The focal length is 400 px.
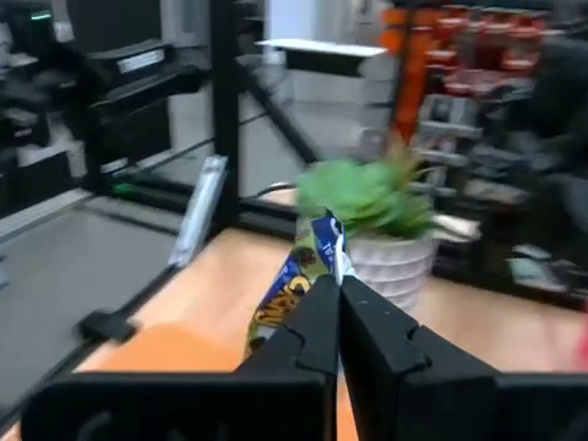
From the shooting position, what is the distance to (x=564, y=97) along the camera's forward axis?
309mm

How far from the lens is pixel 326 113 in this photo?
3683mm

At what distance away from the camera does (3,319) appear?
62.64 inches

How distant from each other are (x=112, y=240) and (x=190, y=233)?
1.87 m

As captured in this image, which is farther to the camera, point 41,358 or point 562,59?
point 41,358

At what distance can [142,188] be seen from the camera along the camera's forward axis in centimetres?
68.5

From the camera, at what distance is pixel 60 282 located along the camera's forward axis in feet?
5.99

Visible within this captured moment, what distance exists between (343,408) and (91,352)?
24.3cm

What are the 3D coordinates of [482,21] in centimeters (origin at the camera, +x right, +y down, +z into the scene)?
(98.2, -104.0, 205.0)

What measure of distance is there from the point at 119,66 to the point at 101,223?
189.9cm

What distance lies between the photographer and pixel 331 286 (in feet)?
0.32

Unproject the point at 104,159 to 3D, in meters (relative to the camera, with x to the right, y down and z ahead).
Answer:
(-0.314, -0.101, 0.659)

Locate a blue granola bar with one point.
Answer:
(299, 288)

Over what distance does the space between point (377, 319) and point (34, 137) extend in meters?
0.54

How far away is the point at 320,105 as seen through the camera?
3.90 metres

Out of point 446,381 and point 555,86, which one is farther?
point 555,86

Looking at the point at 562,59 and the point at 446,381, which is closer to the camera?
the point at 446,381

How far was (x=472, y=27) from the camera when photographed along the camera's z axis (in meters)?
2.09
